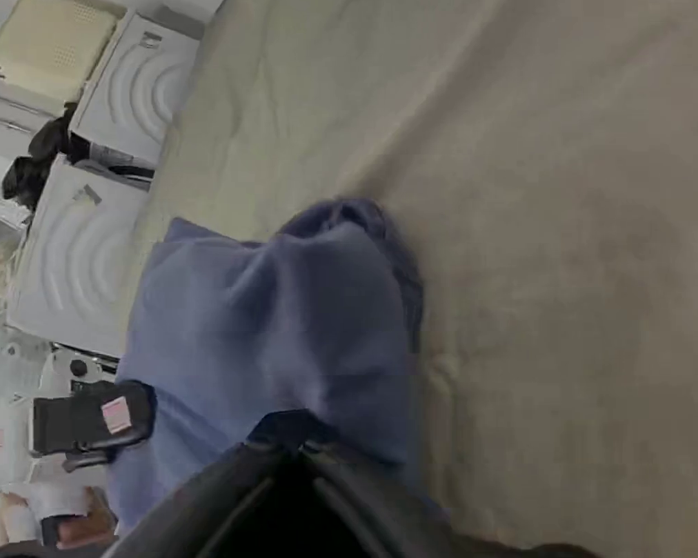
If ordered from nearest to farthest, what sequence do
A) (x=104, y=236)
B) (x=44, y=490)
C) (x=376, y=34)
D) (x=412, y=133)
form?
(x=412, y=133) → (x=376, y=34) → (x=44, y=490) → (x=104, y=236)

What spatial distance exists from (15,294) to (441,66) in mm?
1290

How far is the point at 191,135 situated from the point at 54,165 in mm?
746

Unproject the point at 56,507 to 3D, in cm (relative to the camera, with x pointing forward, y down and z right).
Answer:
(20.1, 17.5, -20.4)

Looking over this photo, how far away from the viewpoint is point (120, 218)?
3.572ft

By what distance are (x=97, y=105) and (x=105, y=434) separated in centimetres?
128.4

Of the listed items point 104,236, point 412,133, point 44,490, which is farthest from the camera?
point 104,236

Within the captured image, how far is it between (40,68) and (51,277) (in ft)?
2.702

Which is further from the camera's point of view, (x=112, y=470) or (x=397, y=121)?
(x=112, y=470)

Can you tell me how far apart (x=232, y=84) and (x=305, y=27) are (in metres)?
0.200

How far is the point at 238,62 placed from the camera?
0.432 metres

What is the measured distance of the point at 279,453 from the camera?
0.086 meters

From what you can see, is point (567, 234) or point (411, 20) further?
point (411, 20)

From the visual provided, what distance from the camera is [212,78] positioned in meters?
0.596

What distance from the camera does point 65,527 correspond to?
0.661 feet

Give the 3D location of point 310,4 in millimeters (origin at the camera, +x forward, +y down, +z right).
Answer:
(269, -225, -26)

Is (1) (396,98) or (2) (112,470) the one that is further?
(2) (112,470)

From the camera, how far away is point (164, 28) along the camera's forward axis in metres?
1.168

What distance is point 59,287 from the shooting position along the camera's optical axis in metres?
0.979

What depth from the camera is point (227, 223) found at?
299 mm

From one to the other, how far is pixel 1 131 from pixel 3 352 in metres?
1.182

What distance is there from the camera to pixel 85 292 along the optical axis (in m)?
1.026

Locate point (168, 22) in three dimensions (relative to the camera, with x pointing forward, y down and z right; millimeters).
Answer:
(1291, -1083, -738)
